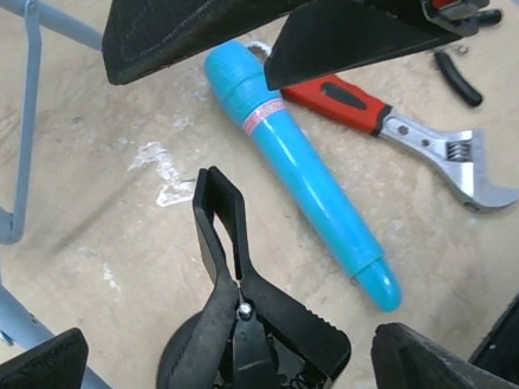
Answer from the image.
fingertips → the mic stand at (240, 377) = 0.5 inches
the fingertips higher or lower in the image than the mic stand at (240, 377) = higher
